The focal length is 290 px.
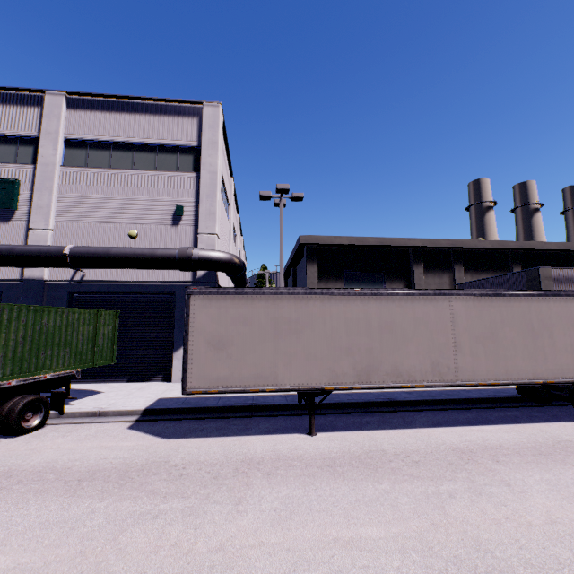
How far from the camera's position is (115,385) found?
13422mm

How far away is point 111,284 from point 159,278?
7.44 ft

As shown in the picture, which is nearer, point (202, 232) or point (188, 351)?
point (188, 351)

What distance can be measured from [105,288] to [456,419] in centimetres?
1577

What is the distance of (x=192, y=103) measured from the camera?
1585 cm

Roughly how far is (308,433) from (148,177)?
47.6ft

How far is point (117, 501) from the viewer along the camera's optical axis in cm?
493

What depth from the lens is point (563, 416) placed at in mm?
9383

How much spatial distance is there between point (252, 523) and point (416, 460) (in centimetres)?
397

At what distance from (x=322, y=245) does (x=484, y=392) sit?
17104 millimetres

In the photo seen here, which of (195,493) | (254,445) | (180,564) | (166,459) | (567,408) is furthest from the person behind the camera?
(567,408)

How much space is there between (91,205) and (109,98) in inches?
240

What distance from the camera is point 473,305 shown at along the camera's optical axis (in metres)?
8.66

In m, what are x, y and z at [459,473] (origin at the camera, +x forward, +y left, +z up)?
(5.84, -3.51, -3.78)

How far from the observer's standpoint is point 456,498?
4.99 meters

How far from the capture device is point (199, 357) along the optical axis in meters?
7.66

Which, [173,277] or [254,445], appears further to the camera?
[173,277]

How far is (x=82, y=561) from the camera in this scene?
3.68 m

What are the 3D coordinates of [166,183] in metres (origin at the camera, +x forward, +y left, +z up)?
(15.18, 6.38, 5.48)

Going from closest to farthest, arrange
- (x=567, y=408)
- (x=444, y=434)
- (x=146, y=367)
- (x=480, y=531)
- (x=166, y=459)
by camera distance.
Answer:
1. (x=480, y=531)
2. (x=166, y=459)
3. (x=444, y=434)
4. (x=567, y=408)
5. (x=146, y=367)

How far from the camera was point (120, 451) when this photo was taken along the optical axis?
6914 millimetres

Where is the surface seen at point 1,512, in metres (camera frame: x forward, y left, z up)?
(4.66, 4.64, -3.66)

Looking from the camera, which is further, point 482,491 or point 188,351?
point 188,351
